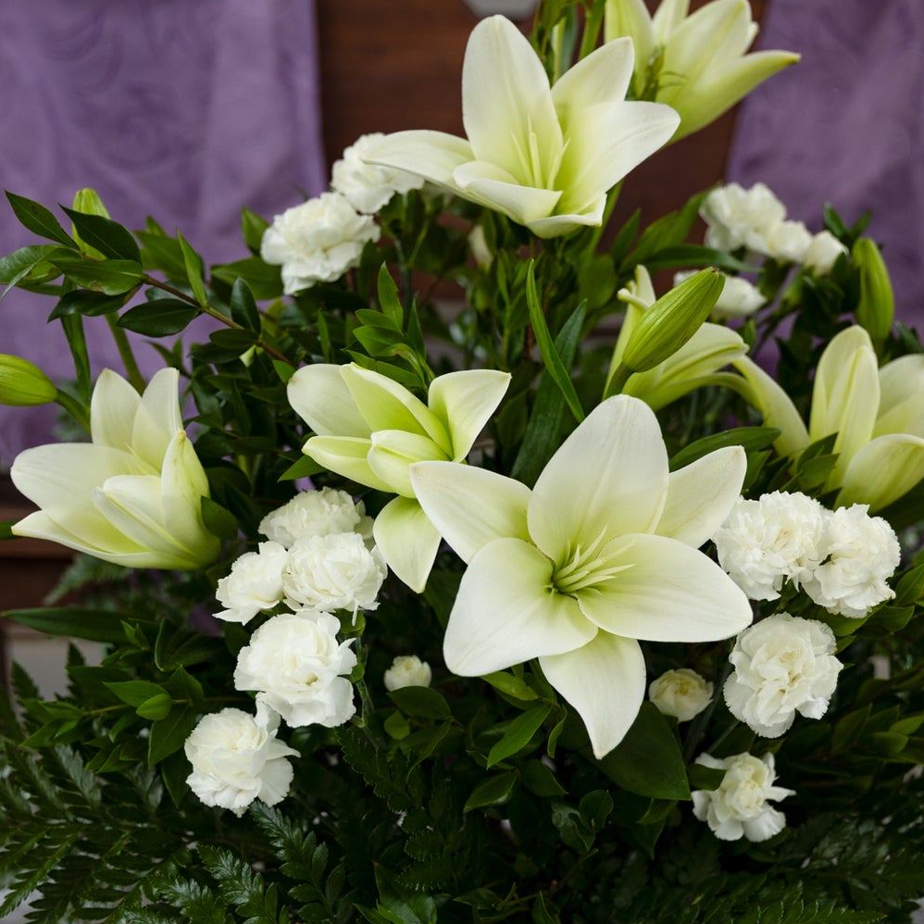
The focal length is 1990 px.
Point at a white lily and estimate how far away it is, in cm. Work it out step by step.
Location: (589, 563)
Edge pixels: (444, 647), (745, 471)
Size in the image = sqrt((745 - 444)**2 + (647 - 471)**2) = 349 px
Physical size ~ 14.8 cm
Distance = focal length * physical size / size in the image = 1990 * 14.8 / 349 = 84.4 cm
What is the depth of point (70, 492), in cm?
92.8
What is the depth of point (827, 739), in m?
1.01
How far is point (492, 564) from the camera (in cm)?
83.6
